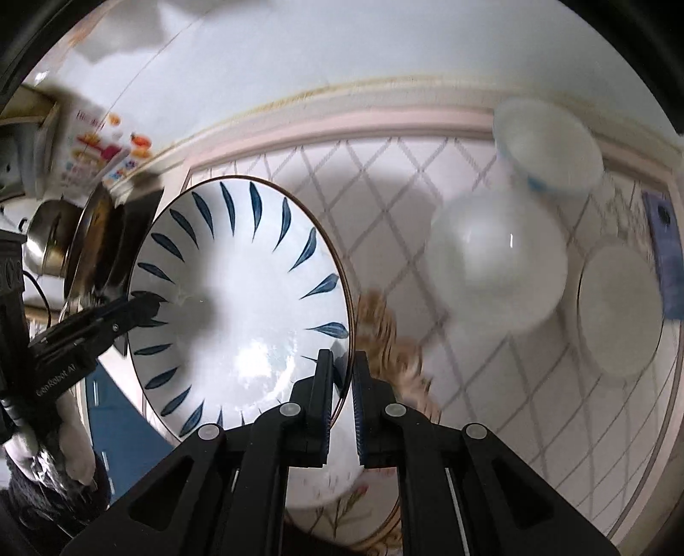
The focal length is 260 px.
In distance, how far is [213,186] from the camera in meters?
0.146

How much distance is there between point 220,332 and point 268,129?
34.9 cm

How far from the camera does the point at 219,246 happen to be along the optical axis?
0.563ft

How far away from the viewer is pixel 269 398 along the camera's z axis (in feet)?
0.536

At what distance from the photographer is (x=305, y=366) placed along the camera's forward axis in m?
0.155

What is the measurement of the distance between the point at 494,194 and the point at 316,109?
0.262 metres

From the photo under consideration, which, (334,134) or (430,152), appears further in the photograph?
(334,134)

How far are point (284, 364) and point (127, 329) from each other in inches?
4.66

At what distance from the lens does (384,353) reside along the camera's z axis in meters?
0.257

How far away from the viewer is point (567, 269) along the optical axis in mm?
196

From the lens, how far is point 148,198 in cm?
51.7

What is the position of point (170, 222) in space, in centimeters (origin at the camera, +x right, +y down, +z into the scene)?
(-12.5, -5.0, 16.0)

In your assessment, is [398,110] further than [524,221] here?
Yes

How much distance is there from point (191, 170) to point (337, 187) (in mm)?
365

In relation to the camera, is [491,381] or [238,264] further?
[491,381]

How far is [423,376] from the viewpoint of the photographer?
23.9 cm

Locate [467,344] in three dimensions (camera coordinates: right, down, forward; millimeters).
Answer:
(120, 52, 228)

